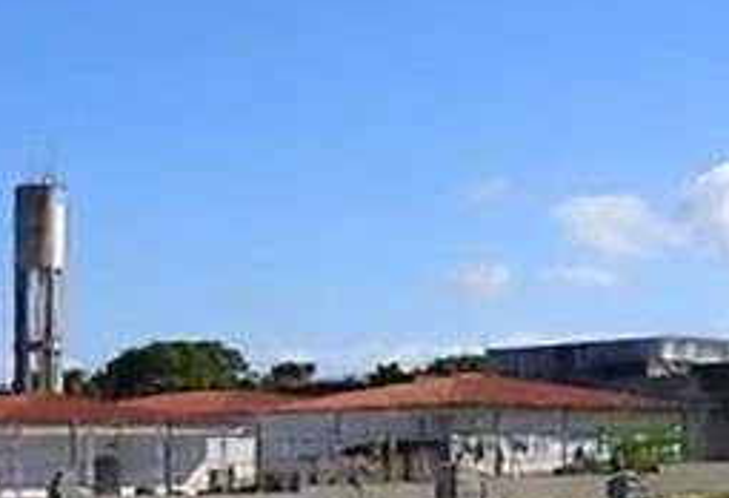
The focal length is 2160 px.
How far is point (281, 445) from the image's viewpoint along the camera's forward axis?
43.2 m

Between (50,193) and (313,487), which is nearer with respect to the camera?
(313,487)

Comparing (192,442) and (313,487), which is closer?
(313,487)

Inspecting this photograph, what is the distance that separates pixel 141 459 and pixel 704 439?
461 inches

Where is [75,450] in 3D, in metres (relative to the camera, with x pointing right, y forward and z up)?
(-5.03, 37.43, -3.51)

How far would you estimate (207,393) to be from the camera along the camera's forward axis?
51202 millimetres

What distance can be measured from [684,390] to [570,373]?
21.1ft

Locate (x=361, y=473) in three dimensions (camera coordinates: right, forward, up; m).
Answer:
(-0.05, 35.60, -3.71)

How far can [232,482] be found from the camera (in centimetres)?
3968

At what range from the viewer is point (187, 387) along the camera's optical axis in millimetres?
57114

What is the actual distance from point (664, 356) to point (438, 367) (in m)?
8.29

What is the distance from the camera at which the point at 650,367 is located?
49.9 meters

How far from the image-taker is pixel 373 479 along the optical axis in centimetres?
3482

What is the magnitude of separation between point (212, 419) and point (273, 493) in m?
14.6

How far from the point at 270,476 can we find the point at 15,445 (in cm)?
515

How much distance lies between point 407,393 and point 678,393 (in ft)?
20.7

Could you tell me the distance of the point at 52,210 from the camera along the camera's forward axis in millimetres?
44876

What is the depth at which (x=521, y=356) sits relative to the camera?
53821 millimetres

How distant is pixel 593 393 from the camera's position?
4622 cm

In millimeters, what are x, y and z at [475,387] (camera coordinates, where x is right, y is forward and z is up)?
(2237, 43359, -2785)
